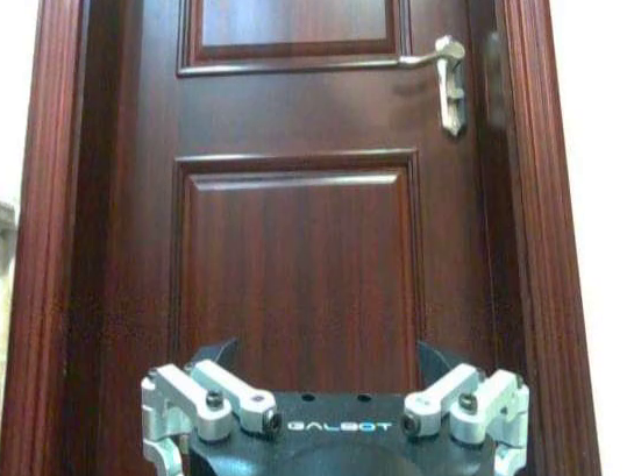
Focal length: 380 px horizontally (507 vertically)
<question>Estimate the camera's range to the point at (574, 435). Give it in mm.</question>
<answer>532 millimeters.</answer>
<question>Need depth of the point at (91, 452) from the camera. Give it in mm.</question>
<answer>626 millimeters.</answer>
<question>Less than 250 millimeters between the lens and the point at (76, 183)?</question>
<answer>Nope.</answer>
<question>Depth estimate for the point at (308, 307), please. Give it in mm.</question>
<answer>679 millimeters.</answer>
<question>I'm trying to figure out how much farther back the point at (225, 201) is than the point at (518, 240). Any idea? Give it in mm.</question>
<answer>112 millimeters.</answer>
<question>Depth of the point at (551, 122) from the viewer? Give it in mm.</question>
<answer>588 millimeters.</answer>
